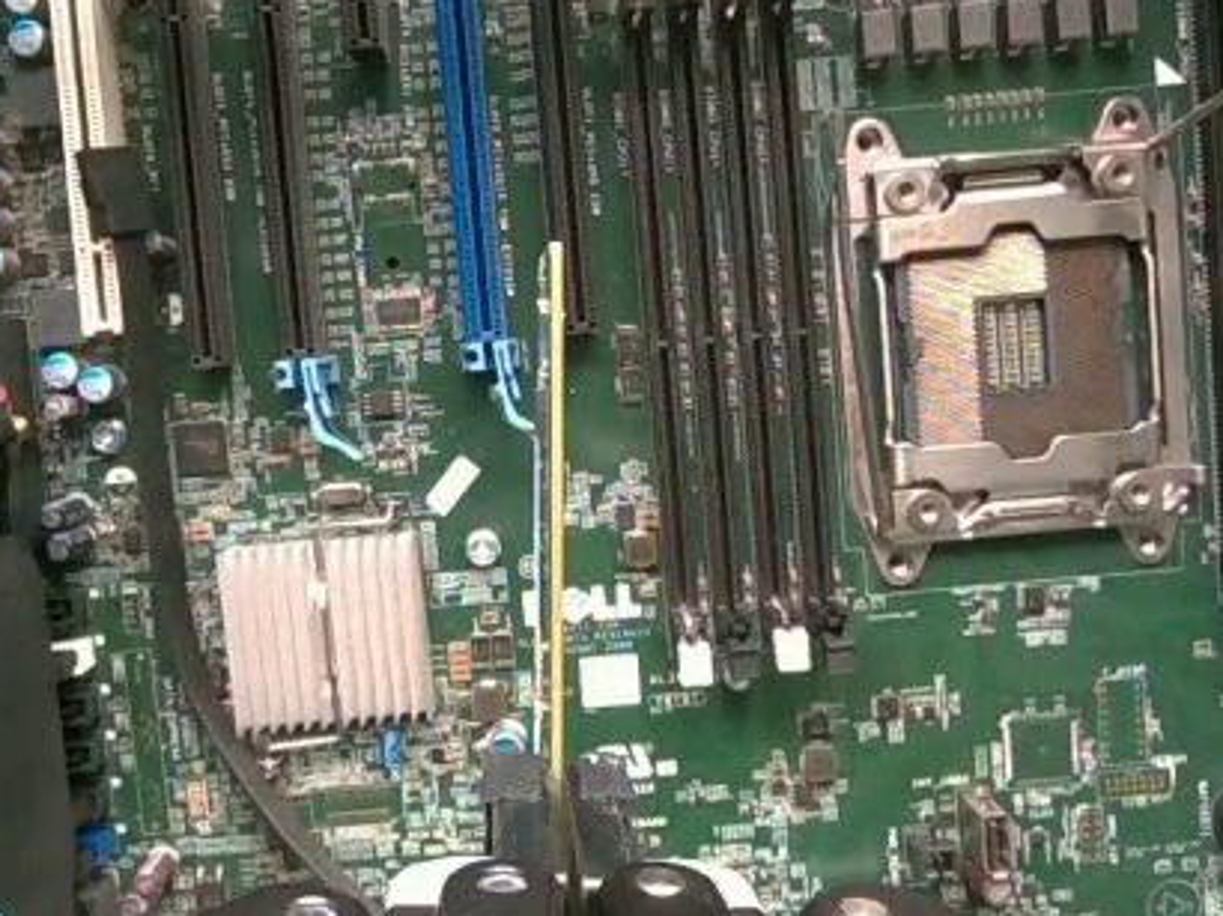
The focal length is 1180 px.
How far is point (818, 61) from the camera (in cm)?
25.7
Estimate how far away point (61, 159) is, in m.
0.262
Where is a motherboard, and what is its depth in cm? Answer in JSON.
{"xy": [729, 362], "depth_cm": 25.9}
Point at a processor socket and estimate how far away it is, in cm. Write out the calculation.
Pixel: (1015, 368)
Opposite edges: (999, 154), (1030, 532)
Size in pixels = sqrt((1030 - 999)^2 + (532 - 154)^2) = 379 px
Actual size: about 8.3 cm
Distance from the camera = focal length * actual size / size in pixels = 1180 * 8.3 / 379 = 25.8 cm
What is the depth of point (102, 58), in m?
0.251
